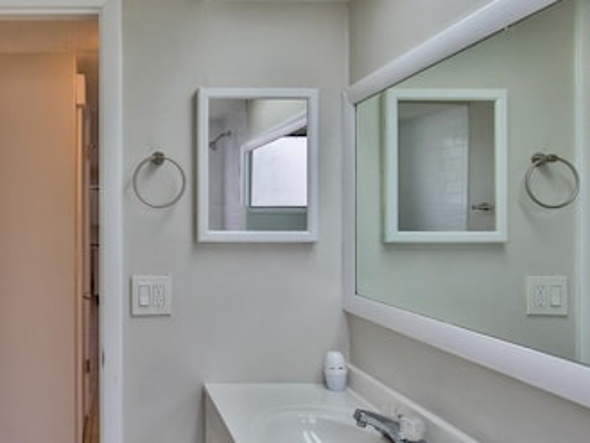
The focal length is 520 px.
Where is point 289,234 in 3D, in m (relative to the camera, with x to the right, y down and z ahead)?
(-0.03, 0.04, 1.71)

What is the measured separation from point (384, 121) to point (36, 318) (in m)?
1.91

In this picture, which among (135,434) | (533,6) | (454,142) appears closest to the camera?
(533,6)

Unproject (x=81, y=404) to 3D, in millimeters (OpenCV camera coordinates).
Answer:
(-1182, 1015, 2636)

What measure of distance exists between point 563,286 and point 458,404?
1.40 ft

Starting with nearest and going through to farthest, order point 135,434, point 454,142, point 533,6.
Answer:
point 533,6 → point 454,142 → point 135,434

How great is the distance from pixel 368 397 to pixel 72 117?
75.4 inches

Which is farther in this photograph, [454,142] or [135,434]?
[135,434]

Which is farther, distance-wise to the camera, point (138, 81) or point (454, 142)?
point (138, 81)

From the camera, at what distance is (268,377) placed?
1695 mm

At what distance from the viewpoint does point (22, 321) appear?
2.37 m

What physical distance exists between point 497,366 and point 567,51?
581 millimetres

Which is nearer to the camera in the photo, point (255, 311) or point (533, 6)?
point (533, 6)

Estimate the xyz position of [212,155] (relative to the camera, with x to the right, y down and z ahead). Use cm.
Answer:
(-28, -21, 166)

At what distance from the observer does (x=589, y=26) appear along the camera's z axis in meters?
0.95

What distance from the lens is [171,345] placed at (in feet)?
5.32

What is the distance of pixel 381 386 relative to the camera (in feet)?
5.04

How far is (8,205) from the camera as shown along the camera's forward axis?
7.78 ft

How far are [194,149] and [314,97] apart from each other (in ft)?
1.39

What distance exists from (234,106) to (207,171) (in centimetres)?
23

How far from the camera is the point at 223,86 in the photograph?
5.54 feet

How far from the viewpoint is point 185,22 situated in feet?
5.51

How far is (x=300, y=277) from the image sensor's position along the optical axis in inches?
68.8
